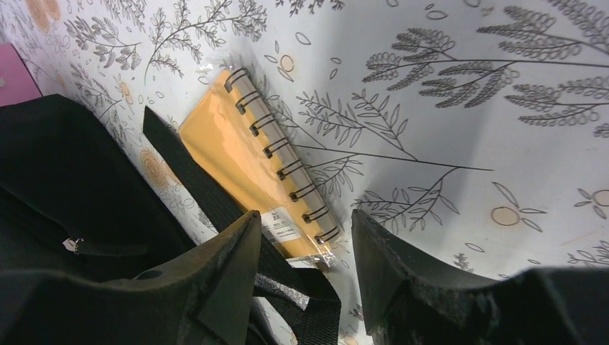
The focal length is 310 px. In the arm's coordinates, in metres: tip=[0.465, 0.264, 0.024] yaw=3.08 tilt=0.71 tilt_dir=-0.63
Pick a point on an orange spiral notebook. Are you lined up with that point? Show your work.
Orange spiral notebook: pixel (233, 138)
Spot straight below the gripper: (311, 209)
Error right in the picture ≈ -0.050 m
Error up in the picture ≈ 0.026 m
Picture right, in the arm's axes = (cos(yaw), sin(yaw)) = (cos(3.08), sin(3.08)) = (-0.998, 0.062)
Picture up, in the arm's axes = (-sin(yaw), cos(yaw)) = (-0.062, -0.998)
Move = error right · picture right + error up · picture up = -0.050 · (-0.998, 0.062) + 0.026 · (-0.062, -0.998) = (0.048, -0.029) m
New position = tip + move = (0.465, 0.264) + (0.048, -0.029) = (0.513, 0.235) m
Distance to move = √(0.048² + (-0.029)²) = 0.056 m
Lined up (within 0.02 m)? 0.056 ≥ 0.02, so no
